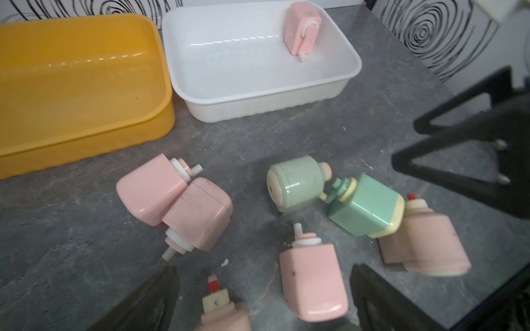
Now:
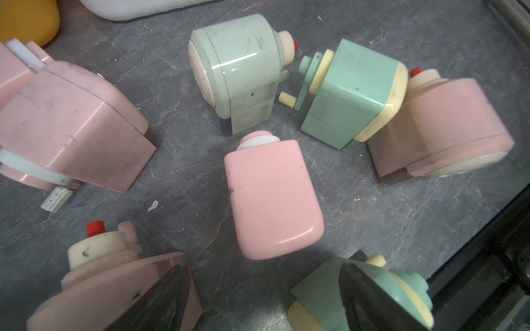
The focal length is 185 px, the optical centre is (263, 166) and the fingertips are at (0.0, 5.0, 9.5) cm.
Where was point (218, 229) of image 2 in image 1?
[267, 287]
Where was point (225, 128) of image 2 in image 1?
[277, 212]
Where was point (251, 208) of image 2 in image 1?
[306, 288]
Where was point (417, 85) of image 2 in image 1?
[411, 207]
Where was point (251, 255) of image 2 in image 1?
[305, 319]
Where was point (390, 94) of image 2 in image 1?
[392, 218]
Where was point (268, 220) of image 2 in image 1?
[315, 297]
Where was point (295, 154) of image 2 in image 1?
[332, 256]
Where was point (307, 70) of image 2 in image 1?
[339, 188]
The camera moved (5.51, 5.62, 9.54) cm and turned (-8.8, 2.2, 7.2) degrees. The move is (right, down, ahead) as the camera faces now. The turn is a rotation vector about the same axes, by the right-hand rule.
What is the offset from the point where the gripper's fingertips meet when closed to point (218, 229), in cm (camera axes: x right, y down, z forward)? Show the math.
Same point in image 1: (267, 287)
Lens distortion: small
Corrected for the turn = (267, 287) rotated by (8.8, -2.2, -7.2) degrees = (272, 249)
Parallax in x = 272 - 218 = 54 px
Pixels from centre = 272 - 263 = 9 px
Depth = (focal length · move right - pixels from centre · move ahead) / parallax = (185 · 5.51 - 9 · 9.54) / 54 = (1019.35 - 85.86) / 54 = 933.49 / 54 = 17.3 cm
Right of the camera ≈ -4.2 cm
Down from the camera ≈ 5.5 cm
Offset = (right, down, depth) - fingertips = (-4.2, 5.5, 17.3) - (0.0, 5.0, 9.5) = (-4.2, 0.5, 7.8) cm
Between the fingers? no
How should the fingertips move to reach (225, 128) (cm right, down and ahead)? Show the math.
Same point in image 1: (277, 212)
Lens distortion: small, but non-square pixels can throw off triangulation
Estimated depth ≈ 18.5 cm
Right of the camera ≈ -3.8 cm
Down from the camera ≈ -3.5 cm
Offset = (right, down, depth) - fingertips = (-3.8, -3.5, 18.5) - (0.0, 5.0, 9.5) = (-3.8, -8.5, 9.0) cm
Between the fingers? no
